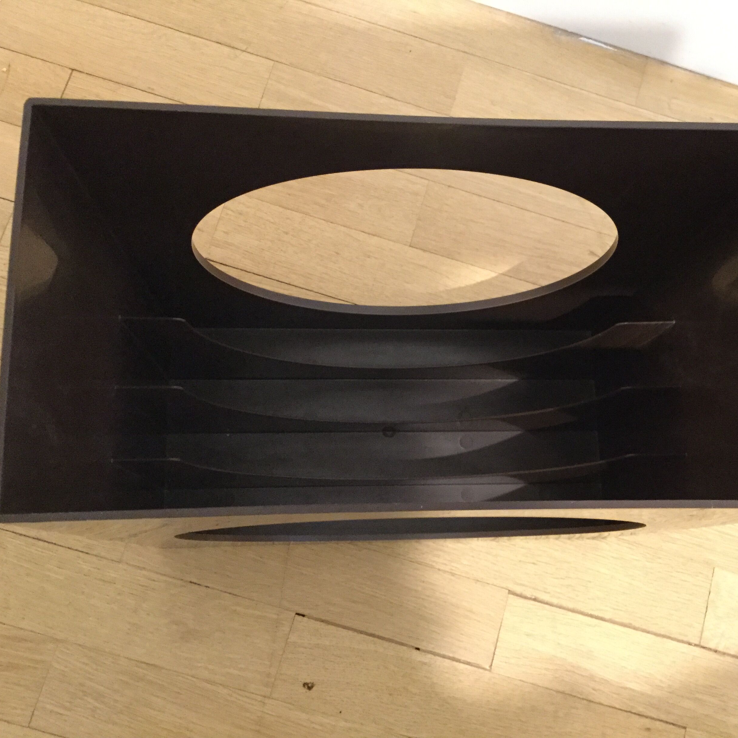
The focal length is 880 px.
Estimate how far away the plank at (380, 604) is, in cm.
69.8
